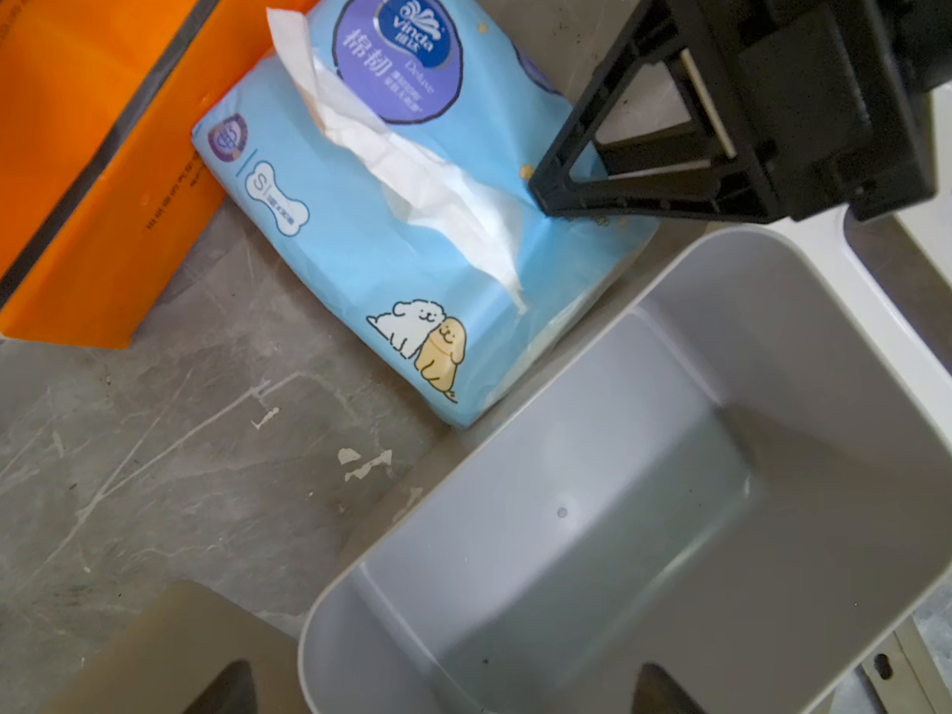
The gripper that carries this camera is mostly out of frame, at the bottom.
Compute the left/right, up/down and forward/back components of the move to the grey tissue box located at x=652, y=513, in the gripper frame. 9.9cm right; 6.0cm down; 12.6cm forward
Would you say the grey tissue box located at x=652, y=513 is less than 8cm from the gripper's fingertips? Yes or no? No
